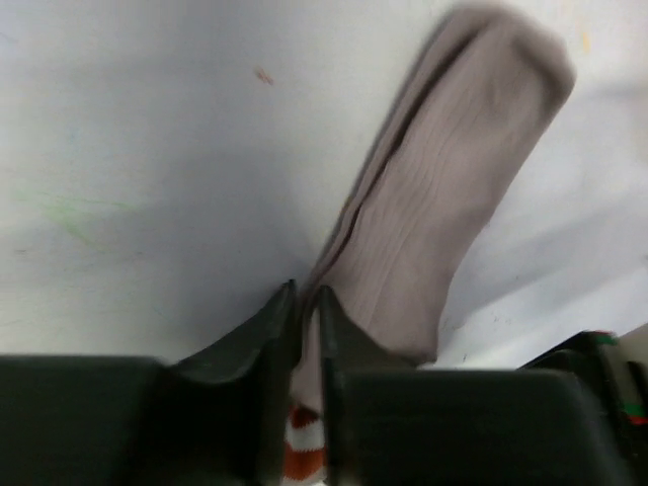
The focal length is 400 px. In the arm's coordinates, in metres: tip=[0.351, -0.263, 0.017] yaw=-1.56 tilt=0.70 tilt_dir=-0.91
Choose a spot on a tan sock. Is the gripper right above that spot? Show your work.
Tan sock: at (491, 81)
Where the gripper would land: (299, 285)
Offset right in the picture: about 0.087 m
Offset up in the picture: about 0.070 m
Picture right, in the arm's axes = (cos(yaw), sin(yaw)) = (cos(-1.56), sin(-1.56)) = (0.011, -1.000)
Picture up, in the arm's axes = (-sin(yaw), cos(yaw)) = (1.000, 0.011)
Move = offset right * picture right + offset up * picture up = 0.087 * (0.011, -1.000) + 0.070 * (1.000, 0.011) = (0.071, -0.086) m
Goal = tip + move = (0.351, -0.263) + (0.071, -0.086) = (0.422, -0.349) m
Distance to move = sqrt(0.071^2 + (-0.086)^2) = 0.112 m
Lined up (within 0.02 m)? 0.112 >= 0.02, so no
